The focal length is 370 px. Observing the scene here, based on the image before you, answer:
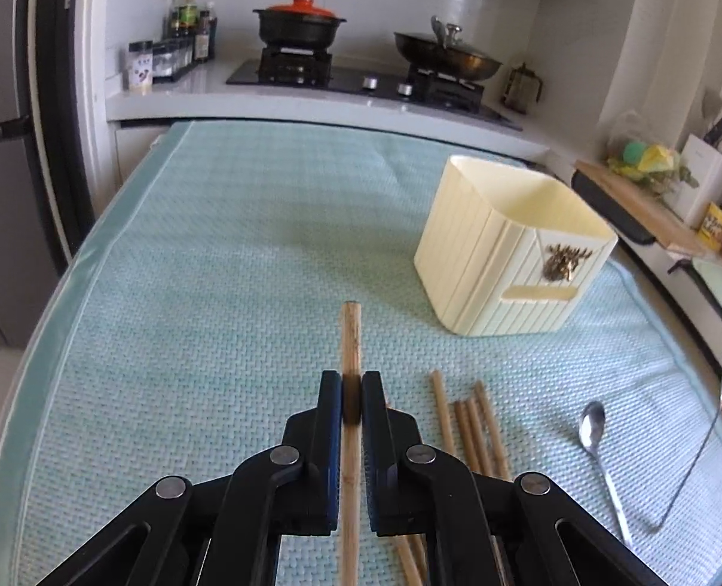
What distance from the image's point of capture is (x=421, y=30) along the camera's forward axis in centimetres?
103.6

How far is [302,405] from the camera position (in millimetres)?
254

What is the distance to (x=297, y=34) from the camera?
2.427ft

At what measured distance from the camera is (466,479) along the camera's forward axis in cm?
6.4

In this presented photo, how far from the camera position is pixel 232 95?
61.2 centimetres

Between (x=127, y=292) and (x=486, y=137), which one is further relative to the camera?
(x=486, y=137)

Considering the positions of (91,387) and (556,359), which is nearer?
(91,387)

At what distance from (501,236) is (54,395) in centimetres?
36.1

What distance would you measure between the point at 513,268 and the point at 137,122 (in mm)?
755

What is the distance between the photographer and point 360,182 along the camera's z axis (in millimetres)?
533

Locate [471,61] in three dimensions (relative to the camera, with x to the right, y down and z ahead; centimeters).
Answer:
(29.2, -59.8, 79.1)

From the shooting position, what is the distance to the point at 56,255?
68.0cm

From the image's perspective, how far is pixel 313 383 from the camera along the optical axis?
26.8cm

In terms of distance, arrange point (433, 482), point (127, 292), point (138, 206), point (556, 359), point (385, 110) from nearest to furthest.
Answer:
1. point (433, 482)
2. point (127, 292)
3. point (556, 359)
4. point (138, 206)
5. point (385, 110)

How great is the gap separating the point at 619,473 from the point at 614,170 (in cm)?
94.3

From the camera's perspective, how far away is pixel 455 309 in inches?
12.59

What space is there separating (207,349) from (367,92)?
2.357 feet

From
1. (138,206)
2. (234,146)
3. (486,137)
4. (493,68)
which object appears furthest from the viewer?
(493,68)

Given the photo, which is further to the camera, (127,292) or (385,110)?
(385,110)

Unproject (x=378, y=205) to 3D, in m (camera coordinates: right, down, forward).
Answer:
(0.024, -0.118, 0.489)

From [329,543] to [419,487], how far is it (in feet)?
0.53

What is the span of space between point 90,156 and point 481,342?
76.3cm

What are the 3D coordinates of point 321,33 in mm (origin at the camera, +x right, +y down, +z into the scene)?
(-93, -657, 762)
